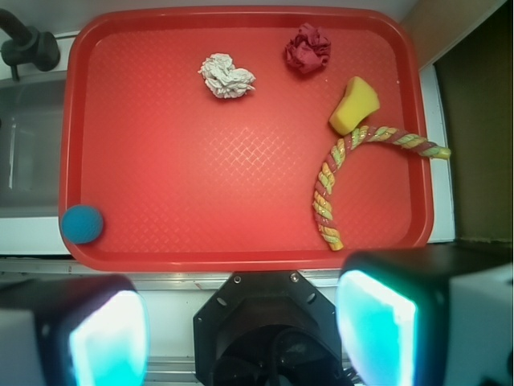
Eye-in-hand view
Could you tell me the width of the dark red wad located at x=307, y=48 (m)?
0.048 m
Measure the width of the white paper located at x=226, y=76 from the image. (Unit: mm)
37 mm
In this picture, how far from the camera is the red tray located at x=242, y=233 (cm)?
28.7 cm
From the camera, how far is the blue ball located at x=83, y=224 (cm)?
26.4 cm
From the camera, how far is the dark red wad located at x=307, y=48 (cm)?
27.4 cm
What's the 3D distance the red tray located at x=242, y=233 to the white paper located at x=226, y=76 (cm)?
17.1 cm
